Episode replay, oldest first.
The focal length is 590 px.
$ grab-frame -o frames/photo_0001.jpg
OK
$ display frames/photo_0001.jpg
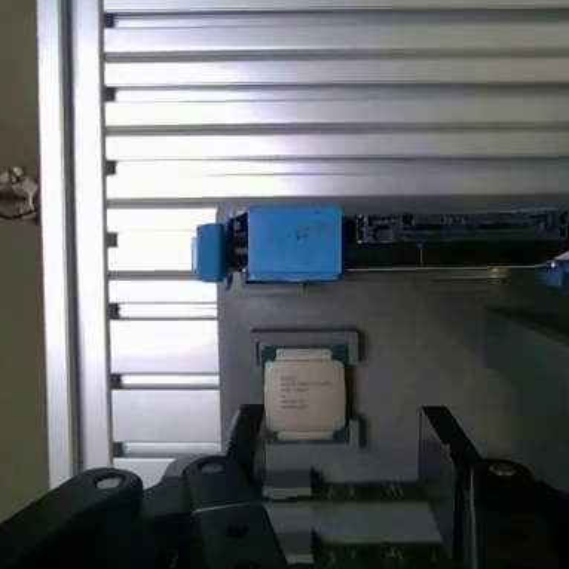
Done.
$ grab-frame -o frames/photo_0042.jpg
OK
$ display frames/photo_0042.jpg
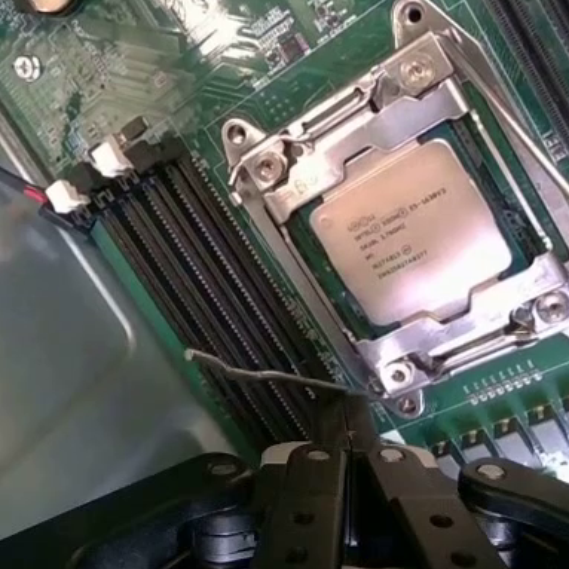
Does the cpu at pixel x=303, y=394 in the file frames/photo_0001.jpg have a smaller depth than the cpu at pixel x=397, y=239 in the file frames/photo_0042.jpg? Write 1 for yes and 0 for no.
0
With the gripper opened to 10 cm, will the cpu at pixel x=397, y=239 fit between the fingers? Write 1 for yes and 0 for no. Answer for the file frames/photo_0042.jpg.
1
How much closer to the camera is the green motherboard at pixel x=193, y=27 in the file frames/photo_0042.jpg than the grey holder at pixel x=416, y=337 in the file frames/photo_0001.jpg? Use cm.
15 cm
